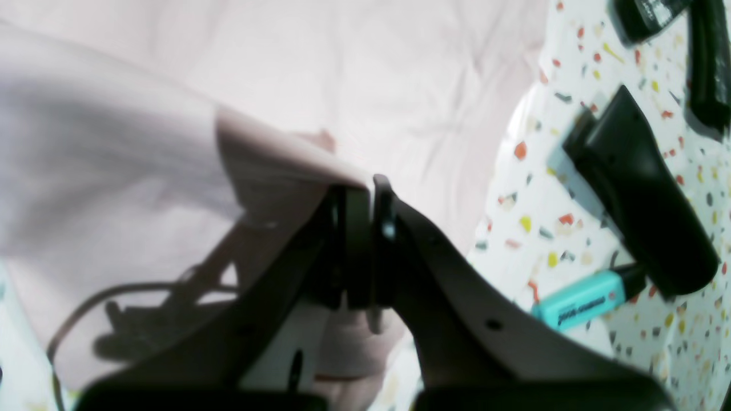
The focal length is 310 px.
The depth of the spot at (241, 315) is 6.1 centimeters.
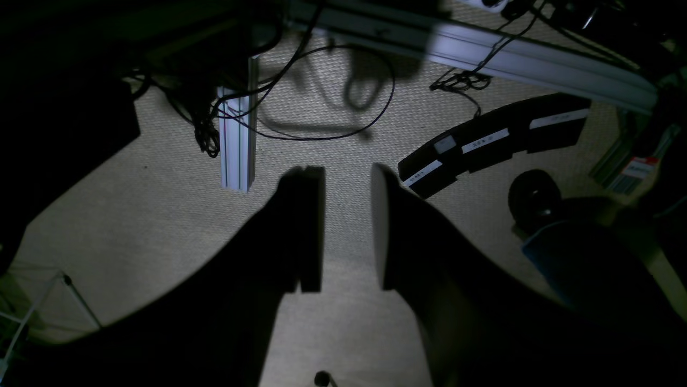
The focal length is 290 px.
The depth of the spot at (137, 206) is 72.4 centimeters.
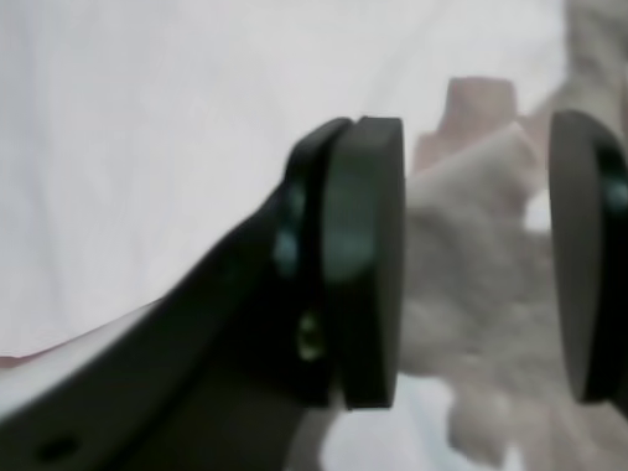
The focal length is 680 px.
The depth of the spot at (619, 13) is 17.7 centimeters.
